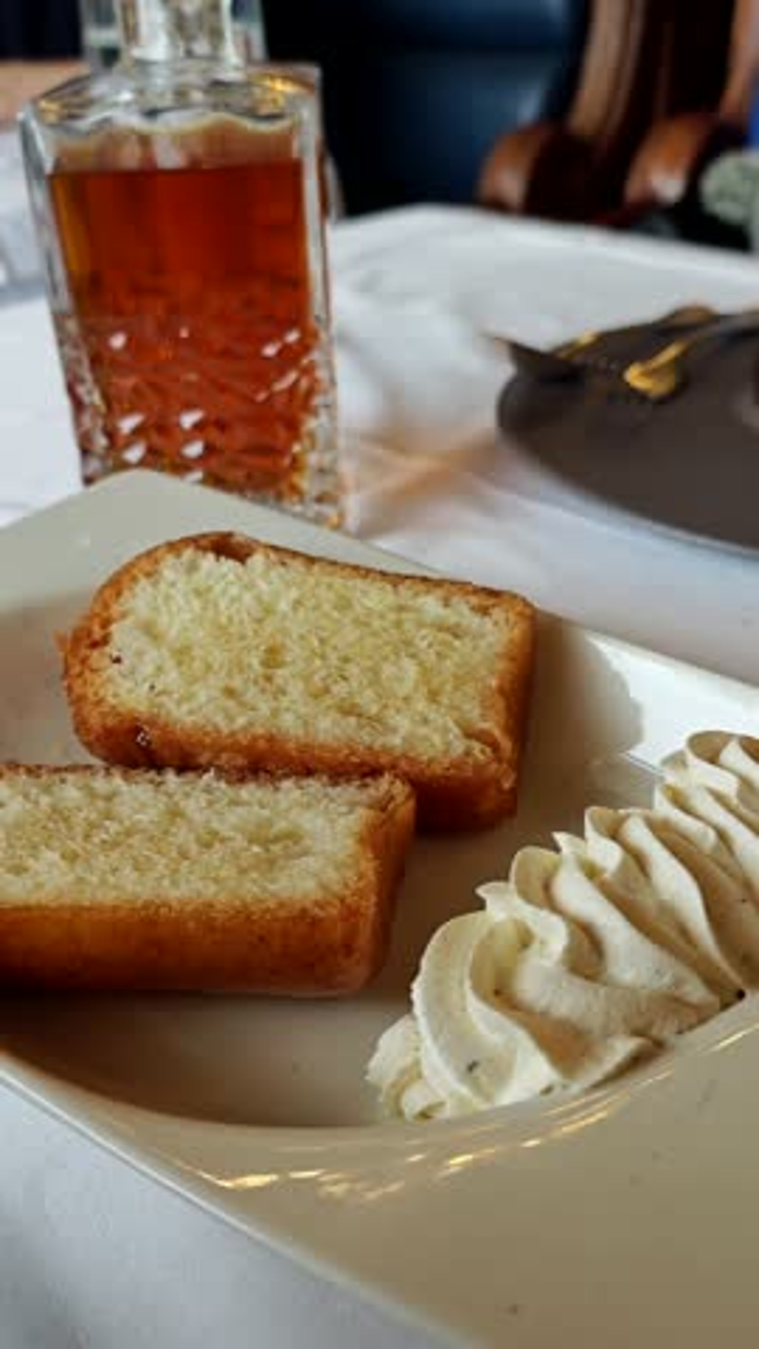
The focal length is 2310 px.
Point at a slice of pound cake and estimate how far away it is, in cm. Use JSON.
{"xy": [307, 670], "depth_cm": 47.5}
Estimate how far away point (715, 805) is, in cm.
41.5
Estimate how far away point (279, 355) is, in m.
0.578
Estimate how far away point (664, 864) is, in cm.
40.4
